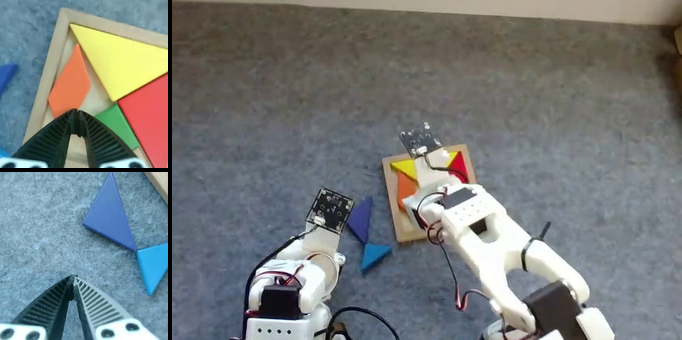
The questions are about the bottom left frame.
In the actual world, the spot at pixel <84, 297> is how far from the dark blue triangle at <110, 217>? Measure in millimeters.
63 millimeters

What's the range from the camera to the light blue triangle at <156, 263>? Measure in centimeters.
11.5 centimeters

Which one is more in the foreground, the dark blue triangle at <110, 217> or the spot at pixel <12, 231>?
the dark blue triangle at <110, 217>

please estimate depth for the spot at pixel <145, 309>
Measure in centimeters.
12.2 centimeters

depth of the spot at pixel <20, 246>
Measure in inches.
5.6 inches

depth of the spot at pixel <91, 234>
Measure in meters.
0.133 meters

